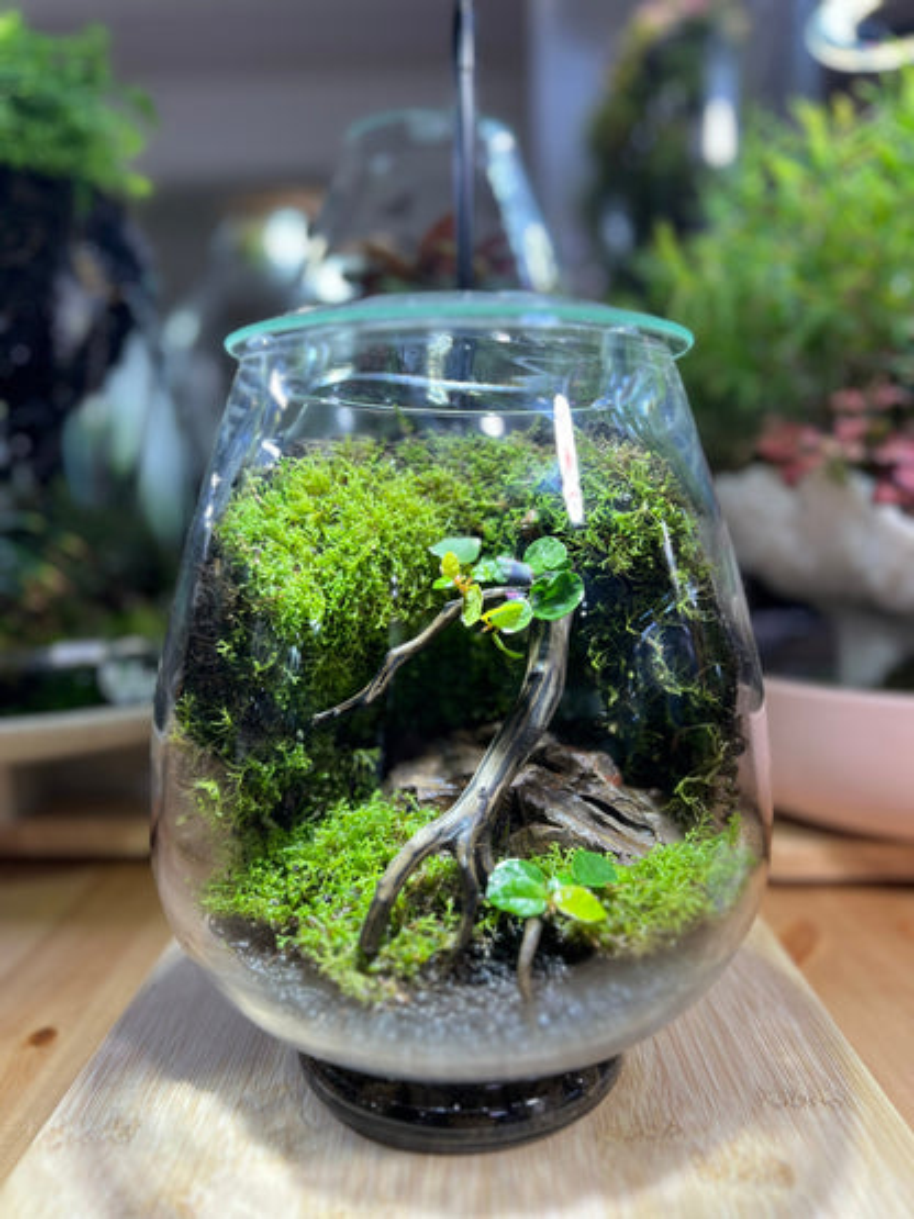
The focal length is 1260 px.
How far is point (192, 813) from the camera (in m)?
0.320
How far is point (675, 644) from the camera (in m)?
0.318
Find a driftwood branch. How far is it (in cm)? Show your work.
Pixel: (480, 791)
Edges: (370, 958), (572, 616)
Size in the image = sqrt((572 - 370)**2 + (958 - 616)**2) = 397 px
True size ~ 9.8 cm
Depth = focal length * true size / size in the image = 1260 * 9.8 / 397 = 31.1 cm
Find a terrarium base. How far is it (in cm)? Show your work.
Pixel: (458, 1105)
Edges: (328, 1105), (605, 1094)
Size in the image = sqrt((605 - 328)**2 + (1105 - 1094)**2) = 277 px
True size ~ 6.7 cm
Depth = focal length * true size / size in the image = 1260 * 6.7 / 277 = 30.5 cm
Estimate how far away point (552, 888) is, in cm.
29.1
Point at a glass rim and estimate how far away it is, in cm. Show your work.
Pixel: (462, 310)
Edges: (225, 341), (686, 328)
Size in the image = sqrt((686 - 225)**2 + (341 - 328)**2) = 461 px
True size ~ 10.6 cm
Depth = focal length * true size / size in the image = 1260 * 10.6 / 461 = 29.0 cm
